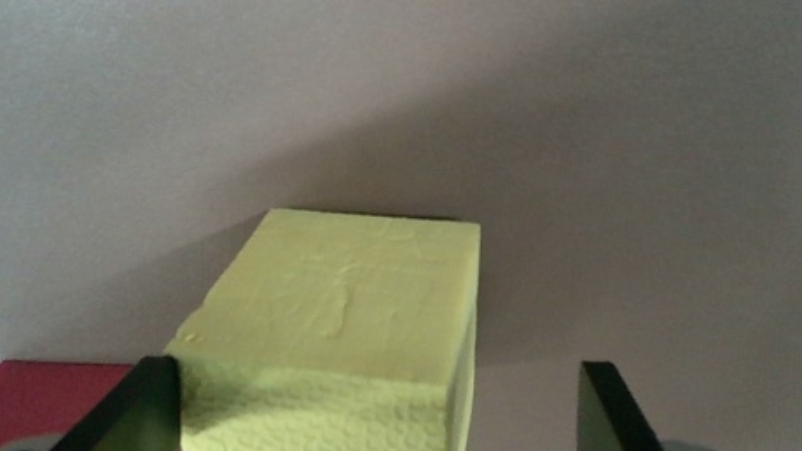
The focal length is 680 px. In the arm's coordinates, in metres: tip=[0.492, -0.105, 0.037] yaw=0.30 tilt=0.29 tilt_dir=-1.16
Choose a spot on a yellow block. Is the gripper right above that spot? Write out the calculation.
Yellow block: pixel (325, 359)
Where the gripper would land: (380, 396)
Gap right in the picture ≈ -0.011 m
Gap up in the picture ≈ 0.023 m
Picture right, in the arm's axes = (cos(yaw), sin(yaw)) = (cos(0.30), sin(0.30)) = (0.955, 0.296)
Picture up, in the arm's axes = (-sin(yaw), cos(yaw)) = (-0.296, 0.955)
Move = gap right * picture right + gap up * picture up = -0.011 * (0.955, 0.296) + 0.023 * (-0.296, 0.955) = (-0.017, 0.019) m
New position = tip + move = (0.492, -0.105) + (-0.017, 0.019) = (0.475, -0.086) m
Length of the move = sqrt((-0.017)^2 + 0.019^2) = 0.025 m
Lined up (within 0.02 m)? 0.025 >= 0.02, so no
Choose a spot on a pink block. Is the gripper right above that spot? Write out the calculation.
Pink block: pixel (30, 399)
Where the gripper would land: (380, 396)
Gap right in the picture ≈ -0.109 m
Gap up in the picture ≈ -0.027 m
Picture right, in the arm's axes = (cos(yaw), sin(yaw)) = (cos(0.30), sin(0.30)) = (0.955, 0.296)
Picture up, in the arm's axes = (-sin(yaw), cos(yaw)) = (-0.296, 0.955)
Move = gap right * picture right + gap up * picture up = -0.109 * (0.955, 0.296) + (-0.027) * (-0.296, 0.955) = (-0.096, -0.058) m
New position = tip + move = (0.492, -0.105) + (-0.096, -0.058) = (0.396, -0.163) m
Length of the move = sqrt((-0.096)^2 + (-0.058)^2) = 0.112 m
Lined up (within 0.02 m)? 0.112 >= 0.02, so no
